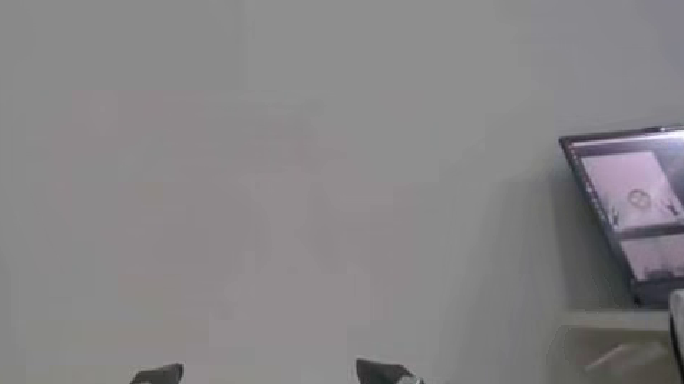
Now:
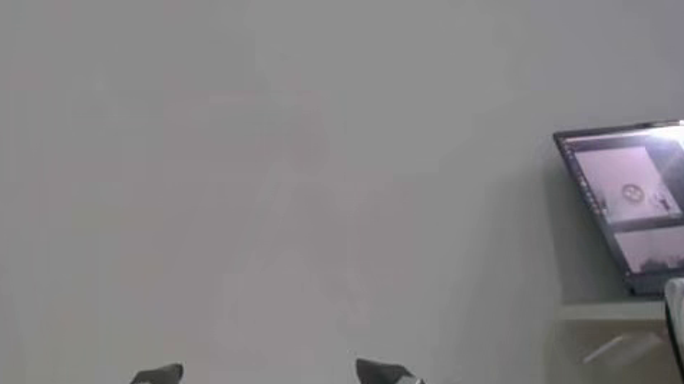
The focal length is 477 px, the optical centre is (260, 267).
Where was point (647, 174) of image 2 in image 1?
[654, 179]
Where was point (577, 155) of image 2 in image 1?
[583, 160]
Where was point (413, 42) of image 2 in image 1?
[419, 43]
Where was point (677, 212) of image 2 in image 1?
out of view
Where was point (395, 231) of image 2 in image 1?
[398, 235]
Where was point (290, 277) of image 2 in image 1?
[292, 280]
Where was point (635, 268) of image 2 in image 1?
[641, 276]
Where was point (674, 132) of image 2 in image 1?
[683, 136]
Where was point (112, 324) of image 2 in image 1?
[114, 327]
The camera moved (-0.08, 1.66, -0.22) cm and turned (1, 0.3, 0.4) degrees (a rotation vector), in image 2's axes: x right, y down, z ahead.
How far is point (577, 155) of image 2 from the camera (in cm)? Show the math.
Match in image 1: (583, 160)
Lens distortion: small
With the camera's turn undone = (583, 160) rotated by (-1, -0.3, -0.4) degrees = (577, 167)
Disparity in y = 167 − 155 = 12 px
Pixels from centre = 167 − 267 = -100 px
Depth = (focal length × move down − pixels from centre × move ahead) / disparity = (477 × 1.66 − (-100) × (-0.22)) / 12 = (791.82 − 22) / 12 = 769.82 / 12 = 64.2 cm
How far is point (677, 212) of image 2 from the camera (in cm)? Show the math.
Match in image 1: out of view, so can't triangulate
Depth ≈ 62.8 cm
